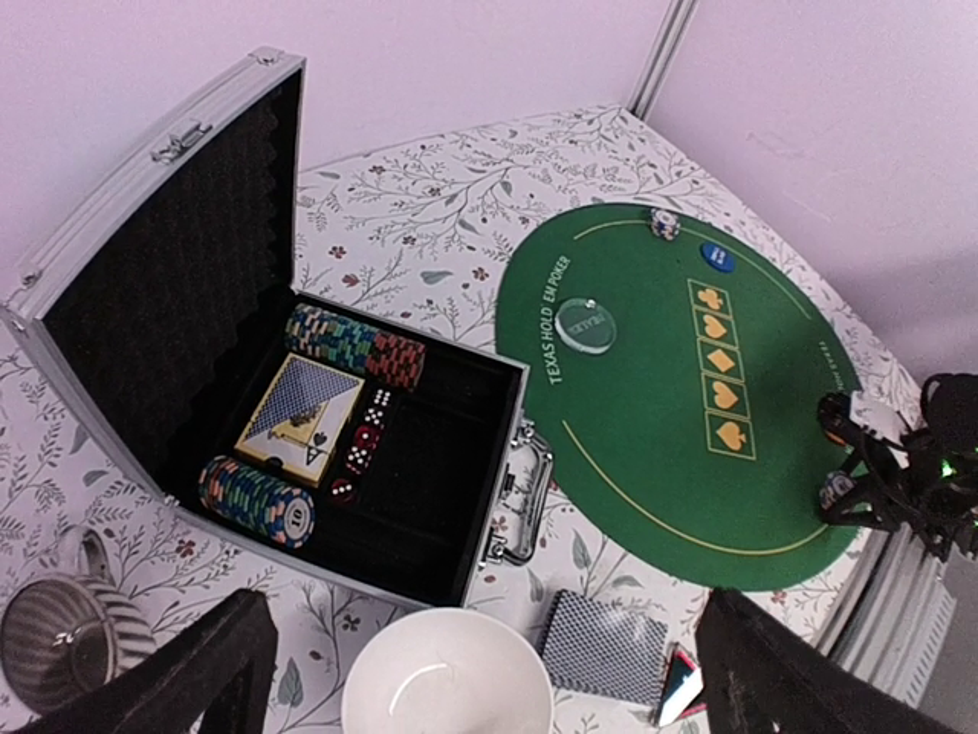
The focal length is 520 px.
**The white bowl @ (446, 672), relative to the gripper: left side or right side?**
Left

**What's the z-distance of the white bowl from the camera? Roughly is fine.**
Roughly 0.29 m

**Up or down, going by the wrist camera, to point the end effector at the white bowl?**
Down

